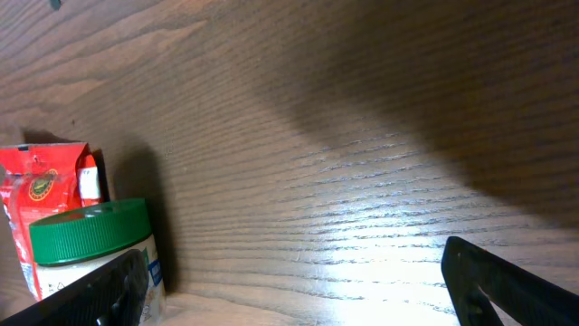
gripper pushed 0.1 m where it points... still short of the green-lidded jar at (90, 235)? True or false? False.
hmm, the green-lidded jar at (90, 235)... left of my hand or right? Left.
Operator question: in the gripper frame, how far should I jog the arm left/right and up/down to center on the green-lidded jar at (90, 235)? 0.114 m to the left / 0.038 m down.
